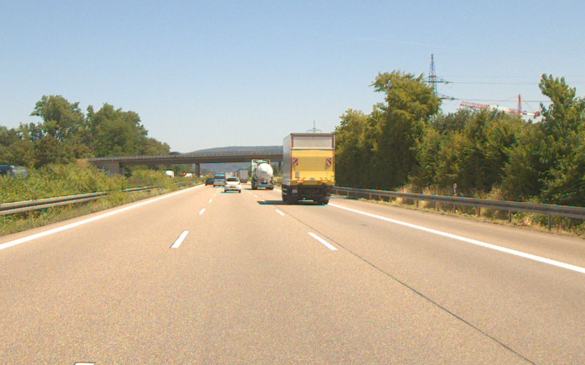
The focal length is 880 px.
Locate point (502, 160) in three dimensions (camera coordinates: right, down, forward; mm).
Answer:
(10246, -1022, 43732)

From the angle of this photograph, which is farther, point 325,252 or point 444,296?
point 325,252

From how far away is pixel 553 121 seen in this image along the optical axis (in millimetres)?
38216

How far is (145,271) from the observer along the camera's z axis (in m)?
14.2

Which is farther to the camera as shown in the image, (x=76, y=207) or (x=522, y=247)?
(x=76, y=207)

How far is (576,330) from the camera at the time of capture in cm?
911

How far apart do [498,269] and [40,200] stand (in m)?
17.6

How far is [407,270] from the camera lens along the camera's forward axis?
48.8 ft

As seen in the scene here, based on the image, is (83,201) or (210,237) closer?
(210,237)

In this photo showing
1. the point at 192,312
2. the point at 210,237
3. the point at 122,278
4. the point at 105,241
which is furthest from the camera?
the point at 210,237

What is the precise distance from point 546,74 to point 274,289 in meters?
30.0

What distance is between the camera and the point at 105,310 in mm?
9952

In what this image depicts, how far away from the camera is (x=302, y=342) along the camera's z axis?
27.5 ft

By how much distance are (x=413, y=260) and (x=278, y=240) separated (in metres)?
5.38

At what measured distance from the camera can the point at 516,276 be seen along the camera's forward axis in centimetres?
1425

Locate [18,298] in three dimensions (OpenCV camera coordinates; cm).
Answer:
(-339, 137, 1077)

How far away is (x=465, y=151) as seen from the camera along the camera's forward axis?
161 ft

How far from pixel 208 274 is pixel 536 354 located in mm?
6939

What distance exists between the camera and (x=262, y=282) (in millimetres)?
12905

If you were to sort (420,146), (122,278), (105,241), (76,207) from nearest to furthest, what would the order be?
(122,278) → (105,241) → (76,207) → (420,146)

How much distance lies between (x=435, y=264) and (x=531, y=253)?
348cm

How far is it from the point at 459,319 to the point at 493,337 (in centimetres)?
105

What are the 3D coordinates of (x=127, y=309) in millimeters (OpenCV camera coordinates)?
(-1890, 1388, 10053)
